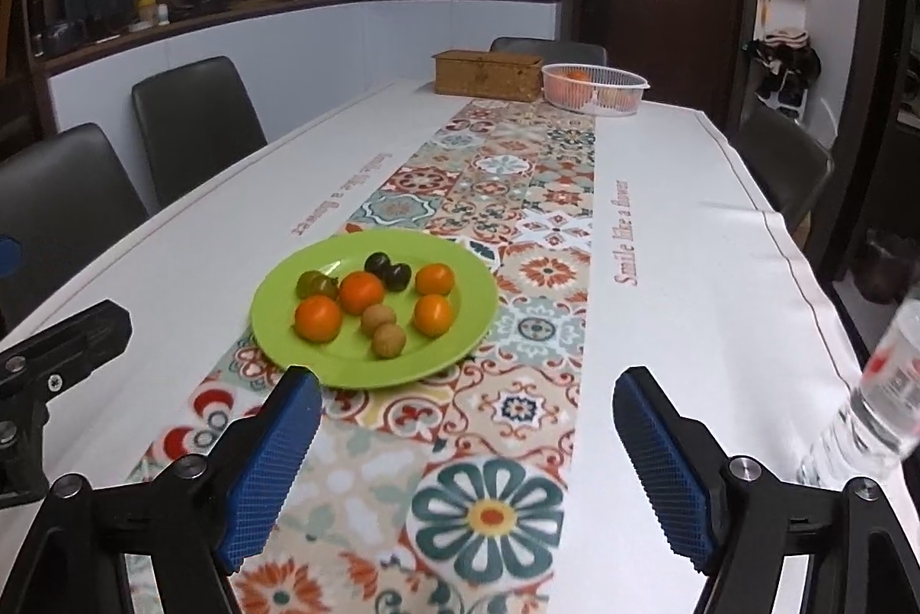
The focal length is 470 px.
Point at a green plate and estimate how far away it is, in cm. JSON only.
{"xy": [344, 361], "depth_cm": 35.1}
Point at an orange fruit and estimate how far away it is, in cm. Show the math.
Pixel: (318, 316)
Edge pixels: (318, 294), (318, 342)
Apparent span = 342 - 294 = 48 px
True span ≈ 3.9 cm
Depth = focal length * true span / apparent span = 470 * 3.9 / 48 = 38.2 cm
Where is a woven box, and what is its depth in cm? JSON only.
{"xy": [462, 72], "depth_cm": 109.7}
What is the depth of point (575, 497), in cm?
26.1
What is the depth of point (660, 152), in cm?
82.0
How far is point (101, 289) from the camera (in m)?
0.426
